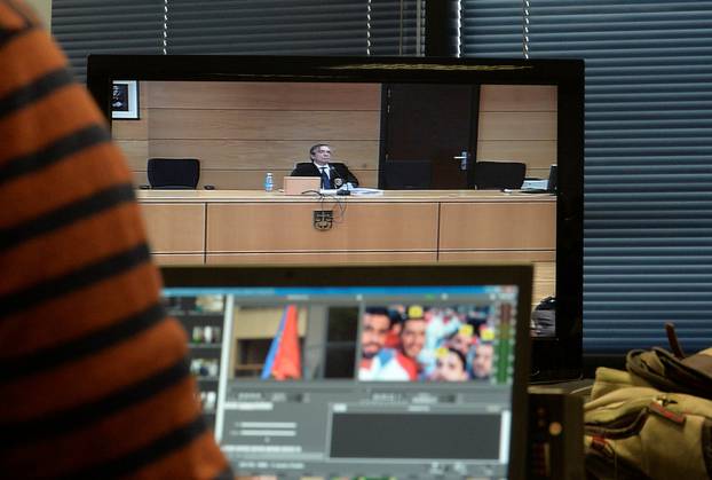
The estimated depth of the flat screen monitor seen at (376, 141) from the camera is 2.38 metres.
The spot at pixel (411, 325) is at a depth of 1.65 metres.
Looking through the camera, the spot at pixel (455, 107) is about 2.34 metres away.
The Euclidean distance from the spot at pixel (89, 151) to the flat screen monitor seen at (376, 141) measures 1.20 metres.
